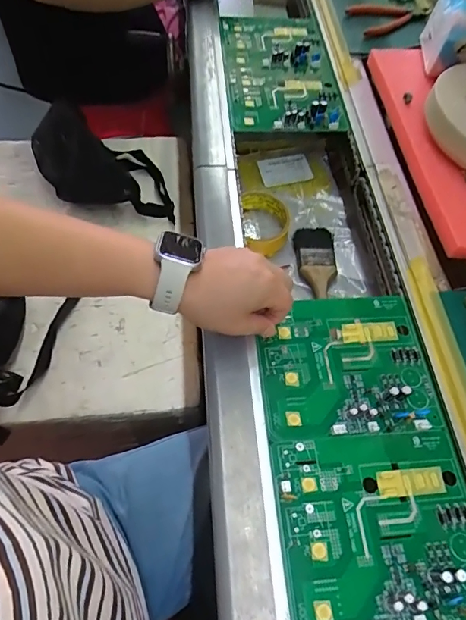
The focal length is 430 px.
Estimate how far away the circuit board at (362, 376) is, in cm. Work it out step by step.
Edge pixels: (260, 376), (431, 376)
Real size parallel to the image plane ≈ 16.2 cm
Size in the image = 431 − 260 = 171 px
Distance from the camera = focal length × real size / size in the image = 430 × 16.2 / 171 = 40.7 cm
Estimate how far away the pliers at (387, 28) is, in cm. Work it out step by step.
Edge pixels: (344, 12), (434, 6)
Real size parallel to the image plane ≈ 14.7 cm
Size in the image = √((434 − 344)² + (12 − 6)²) = 90 px
Distance from the camera = focal length × real size / size in the image = 430 × 14.7 / 90 = 70.2 cm
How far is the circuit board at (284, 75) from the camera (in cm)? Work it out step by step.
Edge pixels: (225, 79), (335, 79)
Real size parallel to the image plane ≈ 16.5 cm
Size in the image = 335 − 225 = 110 px
Distance from the camera = focal length × real size / size in the image = 430 × 16.5 / 110 = 64.5 cm
